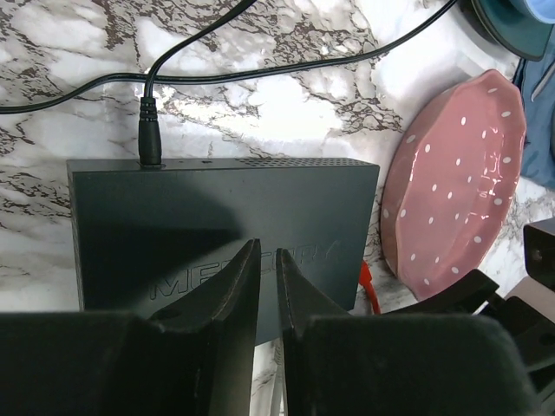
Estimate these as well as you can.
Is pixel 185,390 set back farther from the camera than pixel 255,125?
no

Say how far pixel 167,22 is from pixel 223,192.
distance from pixel 167,22 to pixel 223,192 is roughly 0.072 meters

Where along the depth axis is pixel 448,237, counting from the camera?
Along the camera's viewing axis, pixel 448,237 is 0.317 meters out.

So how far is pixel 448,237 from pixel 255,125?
Pixel 448,237 and pixel 255,125 sit about 0.234 meters from each other.

